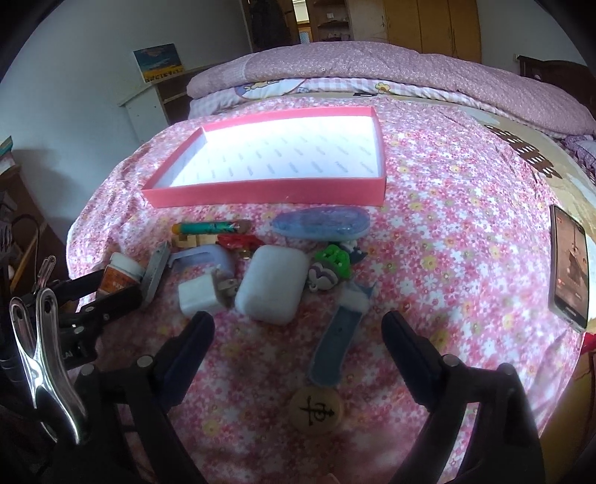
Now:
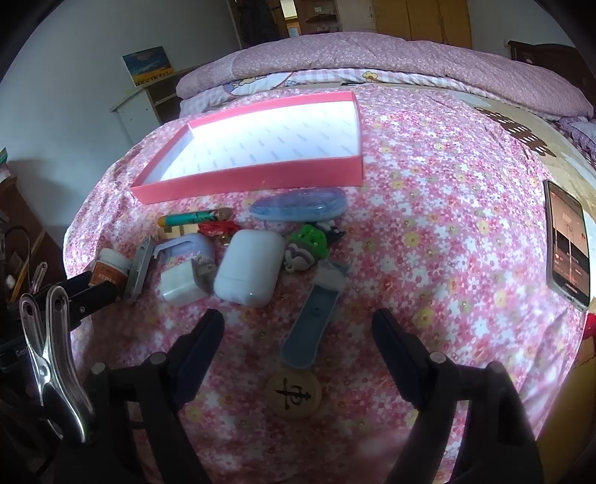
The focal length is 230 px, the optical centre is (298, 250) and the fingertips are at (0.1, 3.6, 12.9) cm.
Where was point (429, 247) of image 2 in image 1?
[445, 271]
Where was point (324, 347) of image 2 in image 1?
[346, 366]
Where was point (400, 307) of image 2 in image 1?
[417, 328]
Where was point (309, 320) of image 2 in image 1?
[333, 339]
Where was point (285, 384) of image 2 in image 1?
[309, 401]
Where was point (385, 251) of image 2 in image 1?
[405, 274]
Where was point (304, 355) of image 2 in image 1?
[329, 374]
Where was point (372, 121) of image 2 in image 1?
[390, 138]
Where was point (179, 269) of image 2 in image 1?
[198, 281]
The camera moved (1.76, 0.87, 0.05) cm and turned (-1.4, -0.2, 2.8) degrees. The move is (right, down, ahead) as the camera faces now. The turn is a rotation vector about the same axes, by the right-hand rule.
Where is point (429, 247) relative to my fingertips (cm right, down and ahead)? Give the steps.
In image 1: (445, 271)
Lens distortion: too large to triangulate
Depth ≈ 14.5 cm
Right of the camera ≈ 9.4 cm
Down from the camera ≈ -0.2 cm
Offset = (right, down, depth) - fingertips = (9.4, -0.2, 14.5) - (0.1, 3.6, 12.9) = (9.3, -3.8, 1.6) cm
If I closed now, would that point be between the fingertips? no
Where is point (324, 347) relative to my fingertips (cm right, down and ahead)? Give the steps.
In image 1: (346, 366)
Lens distortion: too large to triangulate
Depth ≈ 12.8 cm
Right of the camera ≈ 1.6 cm
Down from the camera ≈ 5.8 cm
Offset = (right, down, depth) - fingertips = (1.6, 5.8, 12.8) - (0.1, 3.6, 12.9) = (1.5, 2.2, -0.1) cm
If I closed now, would that point be between the fingertips? no
